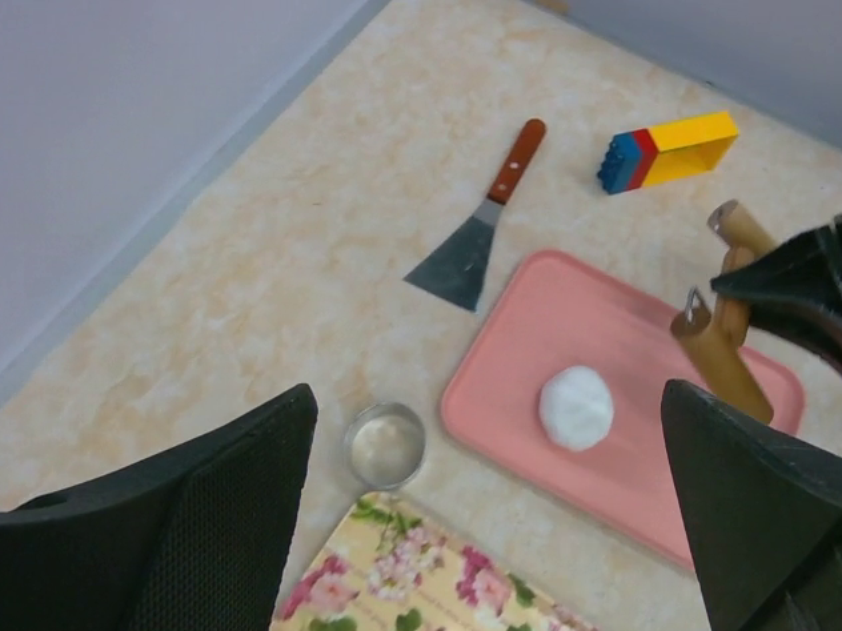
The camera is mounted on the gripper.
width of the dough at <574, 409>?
2.6 inches

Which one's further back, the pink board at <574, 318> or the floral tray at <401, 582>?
the pink board

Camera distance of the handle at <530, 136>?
25.1 inches

